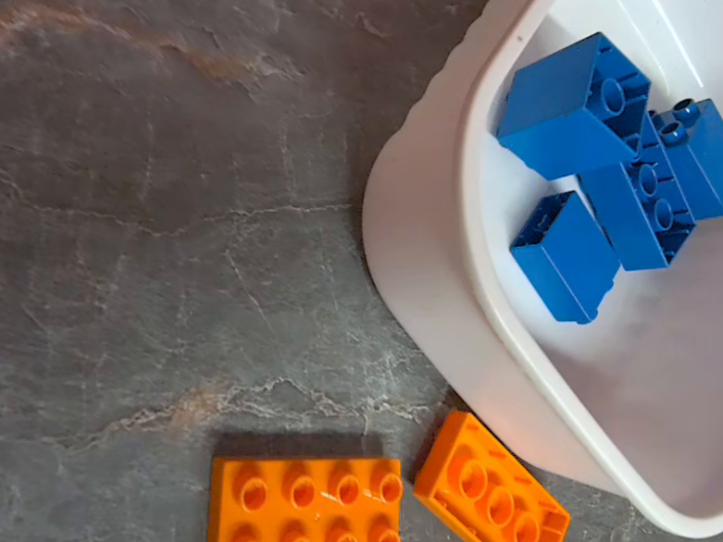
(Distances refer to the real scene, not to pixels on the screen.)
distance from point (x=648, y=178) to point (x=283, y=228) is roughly 170 millimetres
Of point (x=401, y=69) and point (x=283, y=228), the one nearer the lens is point (x=283, y=228).
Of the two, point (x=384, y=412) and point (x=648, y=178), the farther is point (x=648, y=178).
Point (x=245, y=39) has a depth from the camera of 200 millimetres.
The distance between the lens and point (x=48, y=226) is 160 millimetres.
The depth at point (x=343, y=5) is 225 millimetres.
